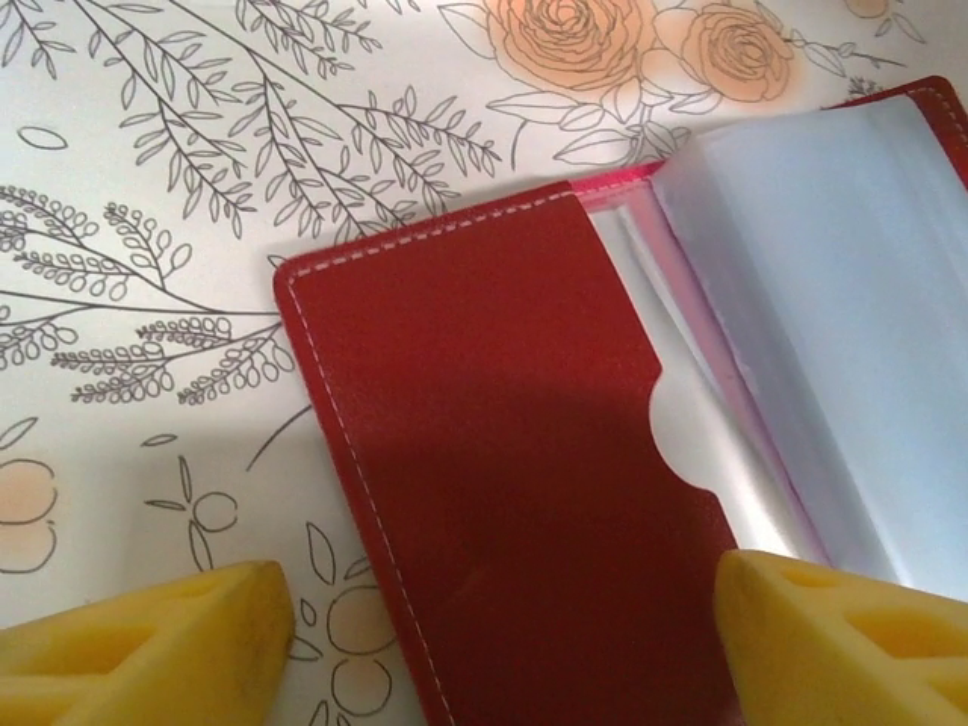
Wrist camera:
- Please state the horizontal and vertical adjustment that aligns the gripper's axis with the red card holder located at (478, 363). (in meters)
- 0.004 meters to the left and 0.028 meters up
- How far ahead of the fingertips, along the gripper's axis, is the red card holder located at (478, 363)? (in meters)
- about 0.021 meters
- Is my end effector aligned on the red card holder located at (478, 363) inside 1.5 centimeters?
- no
